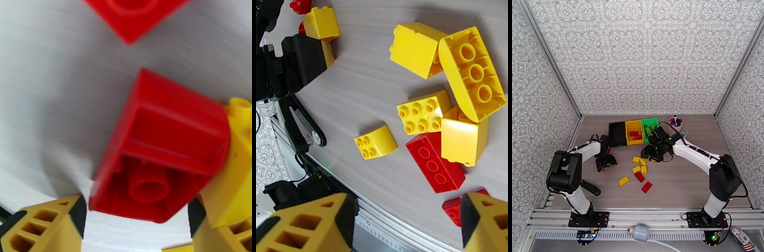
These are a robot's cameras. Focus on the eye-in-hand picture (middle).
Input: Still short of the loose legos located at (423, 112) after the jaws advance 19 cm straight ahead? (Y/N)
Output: N
